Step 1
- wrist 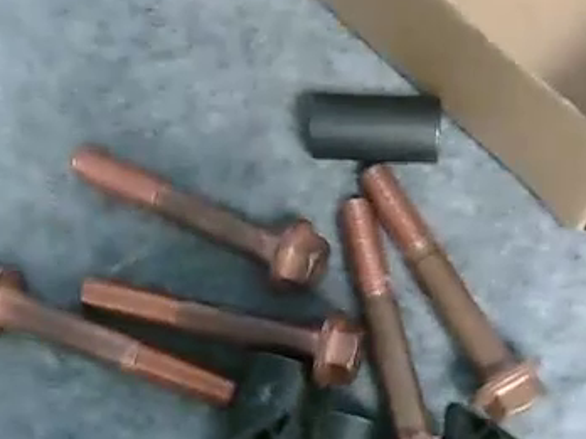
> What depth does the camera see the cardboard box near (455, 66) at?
I'd estimate 182 mm.
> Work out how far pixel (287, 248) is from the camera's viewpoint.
187 mm or so.
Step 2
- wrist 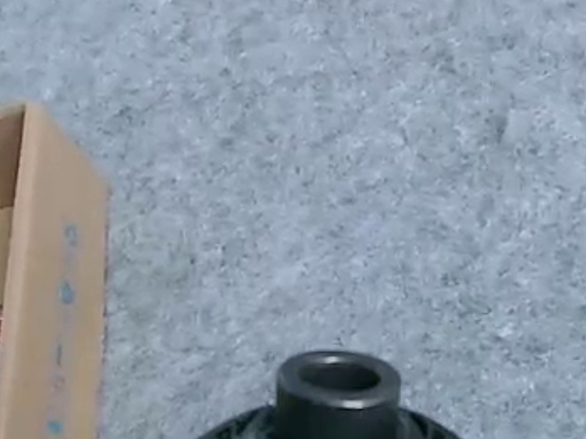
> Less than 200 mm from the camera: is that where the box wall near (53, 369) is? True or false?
False
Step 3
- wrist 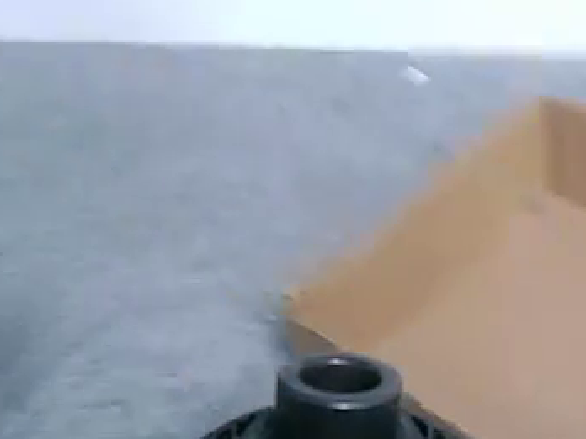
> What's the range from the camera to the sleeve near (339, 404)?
Depth: 103 mm.
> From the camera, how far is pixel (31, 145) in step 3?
Depth: 488 mm.
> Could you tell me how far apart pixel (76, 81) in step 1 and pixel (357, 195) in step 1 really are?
My estimate is 86 mm.
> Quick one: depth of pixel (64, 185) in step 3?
Somewhere near 442 mm.
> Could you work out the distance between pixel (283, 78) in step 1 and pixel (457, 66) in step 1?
Close to 56 mm.
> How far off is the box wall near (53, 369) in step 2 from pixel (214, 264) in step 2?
It comes to 66 mm.
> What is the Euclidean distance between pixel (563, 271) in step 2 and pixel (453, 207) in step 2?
My estimate is 44 mm.
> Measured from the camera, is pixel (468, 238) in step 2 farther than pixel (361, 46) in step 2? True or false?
False
